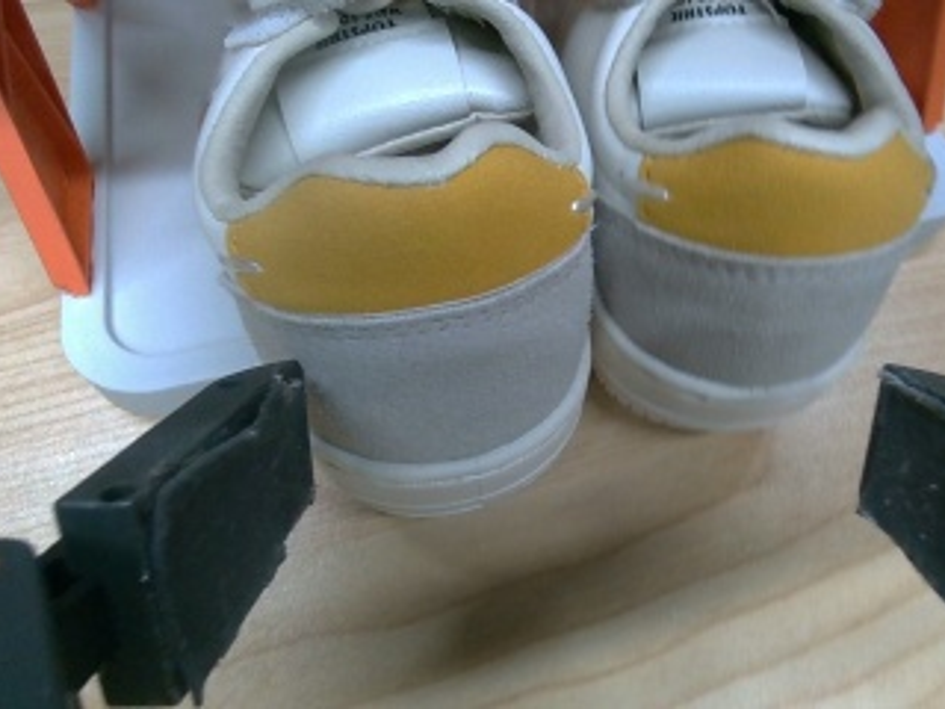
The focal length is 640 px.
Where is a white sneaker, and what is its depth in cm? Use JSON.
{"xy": [323, 220], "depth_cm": 8.7}
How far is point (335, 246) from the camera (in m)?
0.089
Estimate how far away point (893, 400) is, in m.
0.087
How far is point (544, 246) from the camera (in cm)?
9.6
